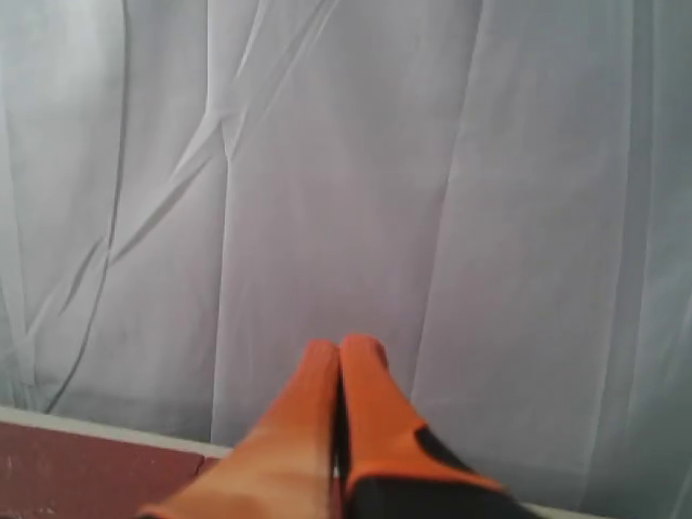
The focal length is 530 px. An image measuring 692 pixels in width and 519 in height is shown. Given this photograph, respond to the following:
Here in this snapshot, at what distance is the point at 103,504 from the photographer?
482 millimetres

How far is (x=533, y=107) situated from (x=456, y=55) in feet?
0.300

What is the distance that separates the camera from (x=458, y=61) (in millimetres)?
527

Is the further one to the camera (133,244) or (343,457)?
(133,244)

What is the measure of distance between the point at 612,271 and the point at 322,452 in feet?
1.856

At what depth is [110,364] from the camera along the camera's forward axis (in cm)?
67.7

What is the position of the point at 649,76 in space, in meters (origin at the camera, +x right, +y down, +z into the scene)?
(0.288, -0.151, 0.509)

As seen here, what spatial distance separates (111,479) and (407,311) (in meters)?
0.339

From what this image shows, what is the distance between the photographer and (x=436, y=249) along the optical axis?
1.902 ft

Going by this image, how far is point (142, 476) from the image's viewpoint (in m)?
0.521

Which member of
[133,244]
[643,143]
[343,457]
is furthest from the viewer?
[133,244]

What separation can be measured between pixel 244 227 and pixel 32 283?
28.4 cm

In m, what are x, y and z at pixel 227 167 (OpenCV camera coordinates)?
(-0.129, -0.076, 0.588)

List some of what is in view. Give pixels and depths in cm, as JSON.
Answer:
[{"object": "brick", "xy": [87, 475], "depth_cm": 51.4}]

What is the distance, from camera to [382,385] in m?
0.093

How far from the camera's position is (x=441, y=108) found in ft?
1.773

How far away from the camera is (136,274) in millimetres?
639

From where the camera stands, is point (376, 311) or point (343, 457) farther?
point (376, 311)
